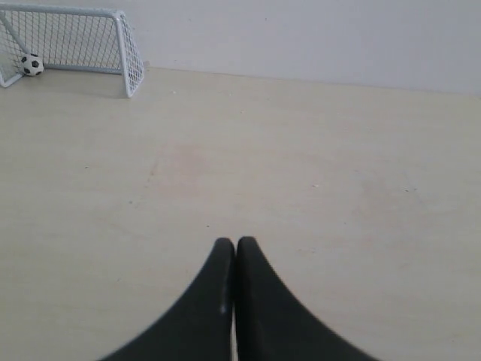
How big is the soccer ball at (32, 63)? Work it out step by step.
Actual size: about 3.6 cm
Edges: (32, 54), (32, 76)
Size in the image = 76 - 54 = 22 px
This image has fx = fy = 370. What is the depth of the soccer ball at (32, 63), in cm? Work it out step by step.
Distance = focal length * actual size / size in the image = 370 * 3.6 / 22 = 60.5 cm
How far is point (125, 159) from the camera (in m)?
0.45
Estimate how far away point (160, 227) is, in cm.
35.8
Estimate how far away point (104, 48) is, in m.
0.65
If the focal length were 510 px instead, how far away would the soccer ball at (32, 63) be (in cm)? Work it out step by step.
Distance = focal length * actual size / size in the image = 510 * 3.6 / 22 = 83.5 cm
